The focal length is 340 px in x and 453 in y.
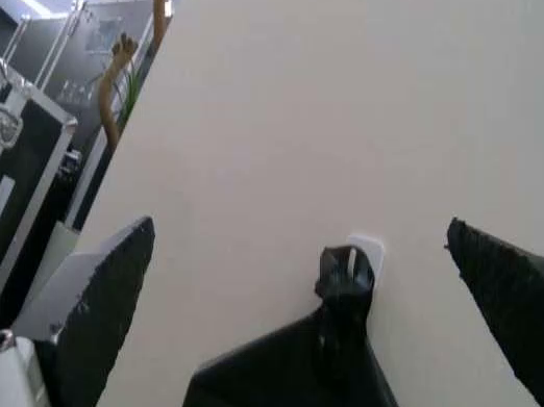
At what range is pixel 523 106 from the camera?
0.400m

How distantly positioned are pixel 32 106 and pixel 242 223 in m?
0.912

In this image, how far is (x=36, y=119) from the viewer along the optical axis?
106.1 centimetres

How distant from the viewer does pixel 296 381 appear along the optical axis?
0.375 meters

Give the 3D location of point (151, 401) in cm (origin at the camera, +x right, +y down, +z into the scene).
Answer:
(-18.2, 22.5, 49.7)

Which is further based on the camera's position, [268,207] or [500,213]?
[268,207]

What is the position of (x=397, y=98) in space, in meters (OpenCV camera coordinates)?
(0.176, -0.110, 0.482)

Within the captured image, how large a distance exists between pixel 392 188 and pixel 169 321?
0.369 metres

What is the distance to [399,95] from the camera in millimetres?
482

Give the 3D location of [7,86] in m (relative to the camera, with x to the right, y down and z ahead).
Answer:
(-0.796, -0.264, 0.998)

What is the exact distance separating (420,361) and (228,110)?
44.8 cm

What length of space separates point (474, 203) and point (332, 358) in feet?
0.684

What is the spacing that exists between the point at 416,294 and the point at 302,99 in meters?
0.295

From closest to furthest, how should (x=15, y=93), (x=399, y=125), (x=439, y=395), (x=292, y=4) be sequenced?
1. (x=439, y=395)
2. (x=399, y=125)
3. (x=292, y=4)
4. (x=15, y=93)

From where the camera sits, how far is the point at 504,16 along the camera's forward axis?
450 mm

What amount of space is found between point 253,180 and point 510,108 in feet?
1.143

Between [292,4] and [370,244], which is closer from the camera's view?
[370,244]

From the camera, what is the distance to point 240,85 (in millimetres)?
643

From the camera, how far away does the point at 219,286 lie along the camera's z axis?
1.684 feet

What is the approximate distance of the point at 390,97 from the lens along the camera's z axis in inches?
19.20

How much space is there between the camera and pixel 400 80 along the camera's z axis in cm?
49.0

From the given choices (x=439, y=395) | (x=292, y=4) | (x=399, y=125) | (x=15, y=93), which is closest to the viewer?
(x=439, y=395)

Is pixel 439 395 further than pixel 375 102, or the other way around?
pixel 375 102
